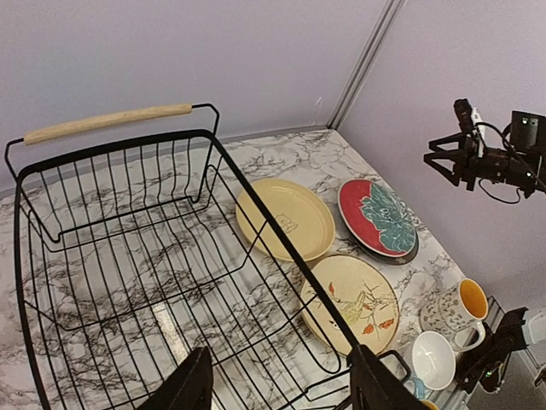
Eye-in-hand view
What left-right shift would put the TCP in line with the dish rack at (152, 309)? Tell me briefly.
About 189 mm to the left, I think.
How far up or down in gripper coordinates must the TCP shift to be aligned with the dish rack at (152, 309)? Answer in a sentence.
Shift 203 mm down.
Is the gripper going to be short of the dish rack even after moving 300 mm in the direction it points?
no
